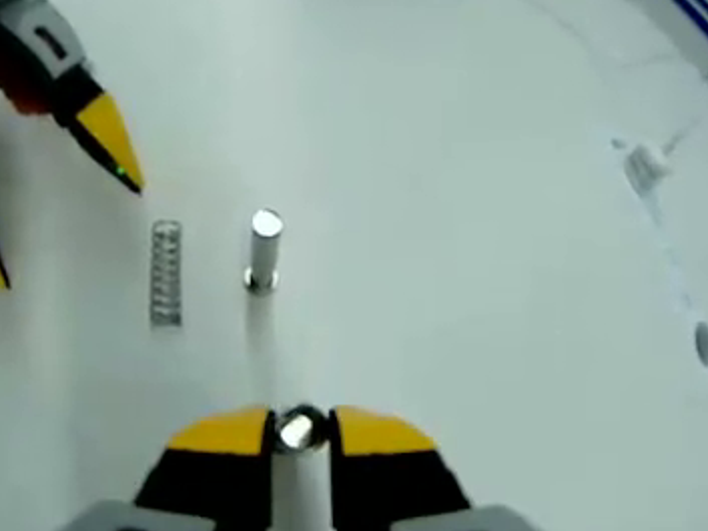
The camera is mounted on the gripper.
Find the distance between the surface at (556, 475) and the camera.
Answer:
7.9 inches
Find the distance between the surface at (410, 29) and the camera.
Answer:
13.8 inches
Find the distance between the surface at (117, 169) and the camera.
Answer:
6.4 inches
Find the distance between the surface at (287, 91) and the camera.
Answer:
10.9 inches
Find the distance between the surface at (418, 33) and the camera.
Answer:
13.8 inches
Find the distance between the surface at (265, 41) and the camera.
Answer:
11.7 inches
